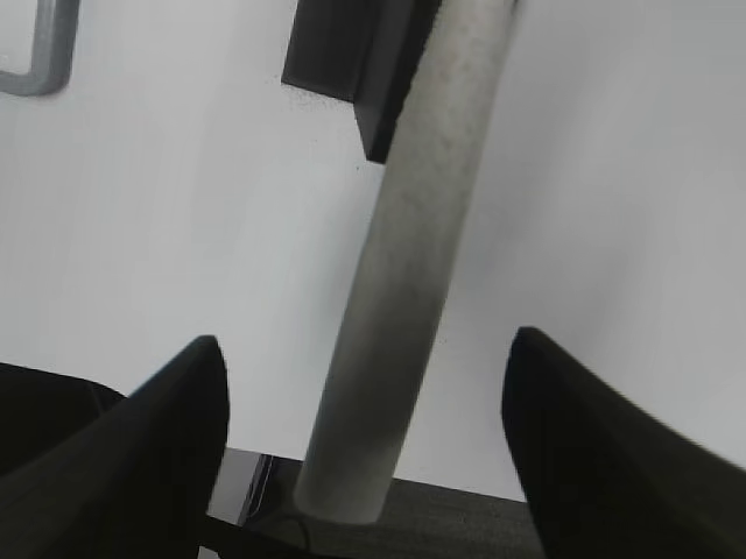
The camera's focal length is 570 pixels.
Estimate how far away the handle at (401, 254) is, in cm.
11.3
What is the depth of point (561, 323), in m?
0.284
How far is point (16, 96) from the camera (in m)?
0.221
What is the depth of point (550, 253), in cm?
26.9
